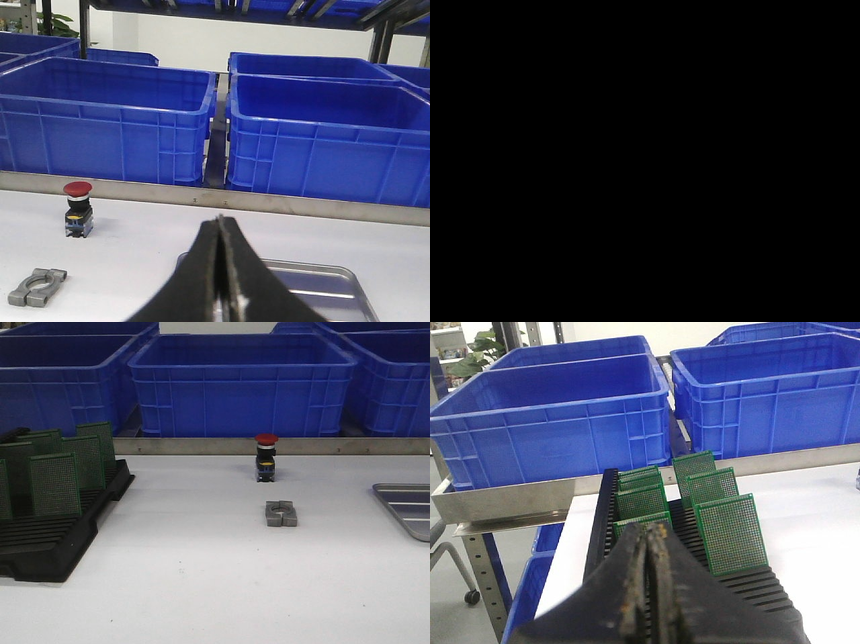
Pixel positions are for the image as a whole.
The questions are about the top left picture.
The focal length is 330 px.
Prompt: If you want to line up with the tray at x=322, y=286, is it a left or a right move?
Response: right

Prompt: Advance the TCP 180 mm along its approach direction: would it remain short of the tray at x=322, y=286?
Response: yes

